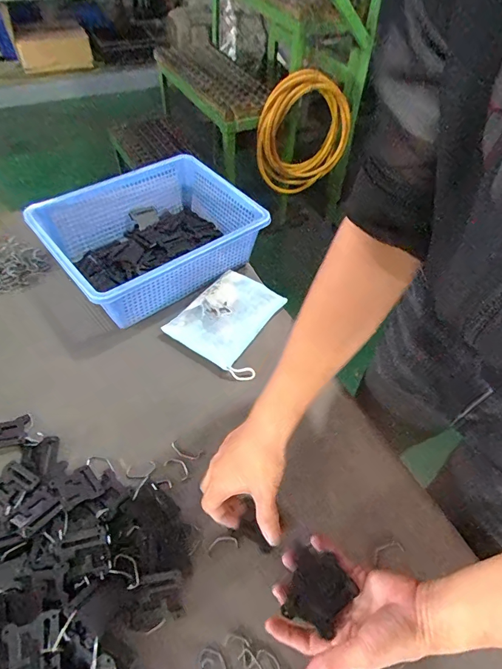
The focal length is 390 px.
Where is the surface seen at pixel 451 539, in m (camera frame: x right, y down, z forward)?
(0.221, 0.225, 0.410)

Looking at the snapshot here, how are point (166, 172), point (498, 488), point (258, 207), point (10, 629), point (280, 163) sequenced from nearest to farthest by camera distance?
point (10, 629) < point (498, 488) < point (258, 207) < point (166, 172) < point (280, 163)

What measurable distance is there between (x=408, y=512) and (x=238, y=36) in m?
2.553

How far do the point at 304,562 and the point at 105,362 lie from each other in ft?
1.226

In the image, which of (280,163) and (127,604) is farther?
(280,163)

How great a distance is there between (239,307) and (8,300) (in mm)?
378

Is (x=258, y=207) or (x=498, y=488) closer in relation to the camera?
(x=498, y=488)

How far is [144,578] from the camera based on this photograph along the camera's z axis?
37.6 centimetres

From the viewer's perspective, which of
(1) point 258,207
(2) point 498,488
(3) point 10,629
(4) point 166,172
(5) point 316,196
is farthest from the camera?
(5) point 316,196

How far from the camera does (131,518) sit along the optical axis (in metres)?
0.411

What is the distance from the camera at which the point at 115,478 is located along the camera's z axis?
44.8cm

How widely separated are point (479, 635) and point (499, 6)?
0.382 m

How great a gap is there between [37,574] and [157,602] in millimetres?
119

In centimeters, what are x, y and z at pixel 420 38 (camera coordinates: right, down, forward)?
(8.7, -15.2, 20.2)

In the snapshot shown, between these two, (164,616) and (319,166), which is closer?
(164,616)

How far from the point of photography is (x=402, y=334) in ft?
1.418

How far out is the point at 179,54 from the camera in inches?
81.06

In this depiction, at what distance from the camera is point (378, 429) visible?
0.494m

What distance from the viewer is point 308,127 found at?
2.591 meters

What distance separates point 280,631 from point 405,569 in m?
0.152

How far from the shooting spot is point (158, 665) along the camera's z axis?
13.65 inches

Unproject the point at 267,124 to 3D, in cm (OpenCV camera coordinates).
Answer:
(6.0, -73.5, 137.9)

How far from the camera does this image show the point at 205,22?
226.4 centimetres
